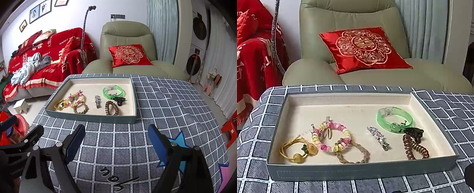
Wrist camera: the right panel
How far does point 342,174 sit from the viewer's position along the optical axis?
0.751 feet

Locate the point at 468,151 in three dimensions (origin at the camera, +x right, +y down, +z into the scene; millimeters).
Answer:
(240, 93, 319)

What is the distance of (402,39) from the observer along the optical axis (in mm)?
1357

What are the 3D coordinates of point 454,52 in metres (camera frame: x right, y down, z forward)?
(0.780, -0.372, 1.274)

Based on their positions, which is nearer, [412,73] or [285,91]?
[285,91]

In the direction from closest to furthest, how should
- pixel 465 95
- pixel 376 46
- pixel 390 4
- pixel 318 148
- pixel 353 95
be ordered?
pixel 318 148, pixel 353 95, pixel 465 95, pixel 376 46, pixel 390 4

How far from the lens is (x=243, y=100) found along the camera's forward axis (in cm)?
78.1

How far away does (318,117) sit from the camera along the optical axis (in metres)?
0.364

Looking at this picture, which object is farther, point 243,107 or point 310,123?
point 243,107

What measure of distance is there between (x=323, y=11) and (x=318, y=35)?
204 mm

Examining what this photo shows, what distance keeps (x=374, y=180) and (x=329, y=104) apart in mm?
213

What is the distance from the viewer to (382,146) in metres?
0.302

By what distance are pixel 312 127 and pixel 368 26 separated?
3.549 ft

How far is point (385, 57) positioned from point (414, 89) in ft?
1.657

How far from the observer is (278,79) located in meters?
0.829

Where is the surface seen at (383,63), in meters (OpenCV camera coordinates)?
(0.152, -0.174, 0.969)

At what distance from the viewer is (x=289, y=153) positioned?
0.267m

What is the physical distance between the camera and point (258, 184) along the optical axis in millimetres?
207

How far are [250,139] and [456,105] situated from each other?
530mm

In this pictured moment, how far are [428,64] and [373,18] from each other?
50.8 centimetres

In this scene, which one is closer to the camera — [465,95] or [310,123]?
[310,123]

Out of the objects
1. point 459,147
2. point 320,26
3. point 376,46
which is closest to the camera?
point 459,147

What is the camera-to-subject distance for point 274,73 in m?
0.812
